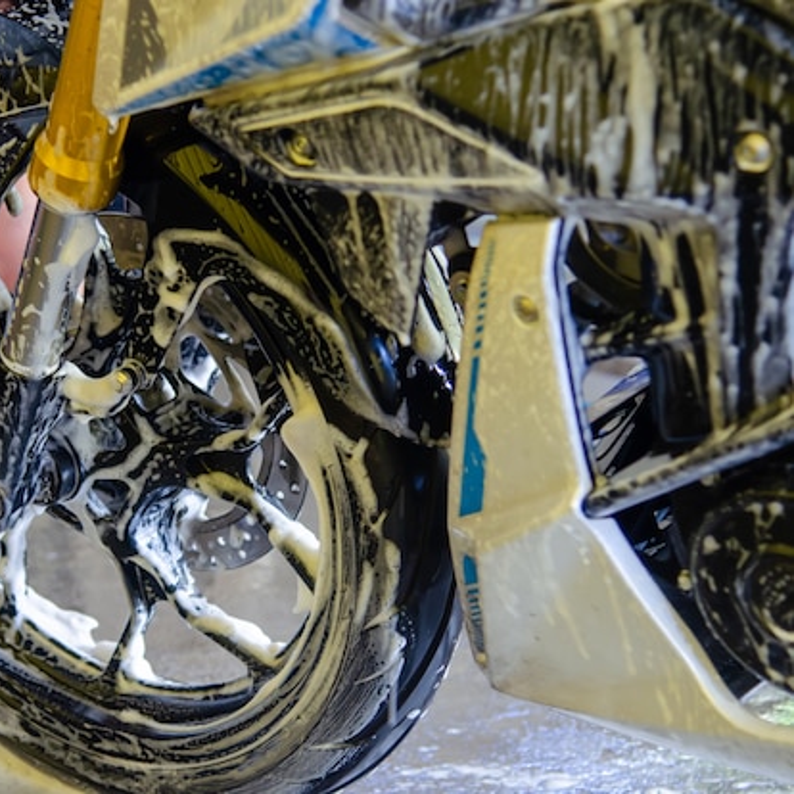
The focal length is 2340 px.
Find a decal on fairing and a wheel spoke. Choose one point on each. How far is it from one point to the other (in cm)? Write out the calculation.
Decal on fairing: pixel (470, 420), depth ≈ 151.2 cm
Wheel spoke: pixel (269, 522), depth ≈ 181.7 cm
Offset in the image plane ≈ 14.6 cm
Depth offset = 181.7 − 151.2 = 30.5 cm
Straight-line distance = √(offset in the image plane² + depth offset²) = √(14.6² + 30.5²) = 33.8 cm
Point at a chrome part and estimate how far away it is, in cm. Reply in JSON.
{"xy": [46, 292], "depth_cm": 171.6}
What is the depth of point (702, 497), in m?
1.469
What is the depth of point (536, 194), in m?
1.424
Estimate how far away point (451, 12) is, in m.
1.435
